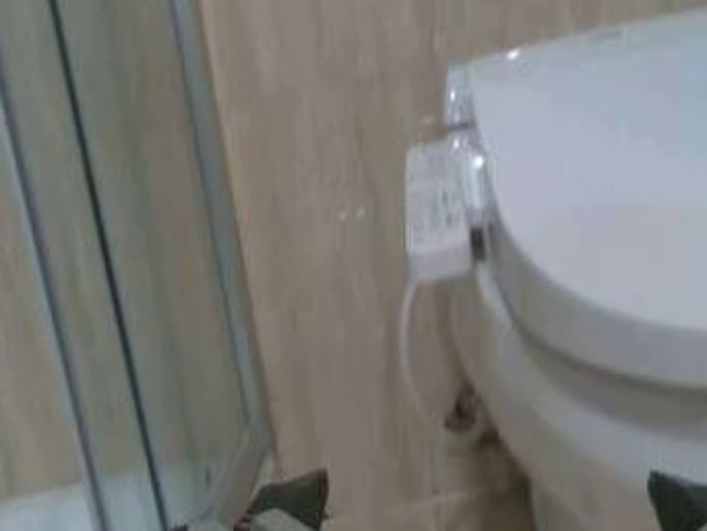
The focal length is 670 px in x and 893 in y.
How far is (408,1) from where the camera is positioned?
111.1 centimetres

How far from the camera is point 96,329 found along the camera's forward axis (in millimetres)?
809

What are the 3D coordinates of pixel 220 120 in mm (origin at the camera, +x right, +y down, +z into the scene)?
(-220, -183, 1171)

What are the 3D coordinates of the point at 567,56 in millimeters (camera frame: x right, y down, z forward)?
(273, -202, 832)

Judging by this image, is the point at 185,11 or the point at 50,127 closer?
the point at 50,127

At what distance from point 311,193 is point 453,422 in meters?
0.408

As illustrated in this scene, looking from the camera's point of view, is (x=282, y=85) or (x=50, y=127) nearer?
(x=50, y=127)

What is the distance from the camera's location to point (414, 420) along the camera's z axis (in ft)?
4.082

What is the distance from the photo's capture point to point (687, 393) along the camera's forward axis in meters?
0.484

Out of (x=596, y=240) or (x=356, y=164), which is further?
(x=356, y=164)

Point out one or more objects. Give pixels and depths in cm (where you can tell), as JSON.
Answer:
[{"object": "toilet", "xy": [697, 236], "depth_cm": 53.5}, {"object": "shower door", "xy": [98, 135]}]

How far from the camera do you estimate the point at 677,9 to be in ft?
3.532

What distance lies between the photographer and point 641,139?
2.180 ft

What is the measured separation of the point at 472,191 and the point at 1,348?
0.897 metres

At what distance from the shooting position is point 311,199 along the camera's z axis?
1.183m

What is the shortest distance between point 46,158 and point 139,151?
1.401ft

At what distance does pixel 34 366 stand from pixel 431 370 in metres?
0.692

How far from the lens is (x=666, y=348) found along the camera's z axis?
0.476 meters
